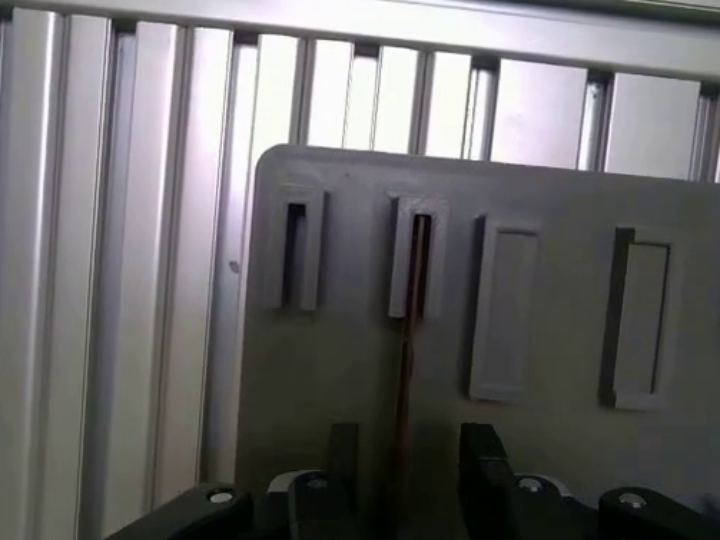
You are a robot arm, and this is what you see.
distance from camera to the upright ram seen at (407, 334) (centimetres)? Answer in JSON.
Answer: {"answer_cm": 18.1}
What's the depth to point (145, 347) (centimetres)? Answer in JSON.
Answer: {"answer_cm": 19.1}
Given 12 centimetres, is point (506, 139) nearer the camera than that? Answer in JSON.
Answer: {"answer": false}
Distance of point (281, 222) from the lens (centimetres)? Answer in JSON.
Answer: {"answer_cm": 16.8}
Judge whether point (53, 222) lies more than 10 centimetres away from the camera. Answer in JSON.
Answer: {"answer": true}
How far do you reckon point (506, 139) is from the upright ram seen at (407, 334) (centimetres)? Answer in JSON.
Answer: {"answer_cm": 7.3}
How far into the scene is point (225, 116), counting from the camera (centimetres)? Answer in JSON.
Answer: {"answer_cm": 18.6}
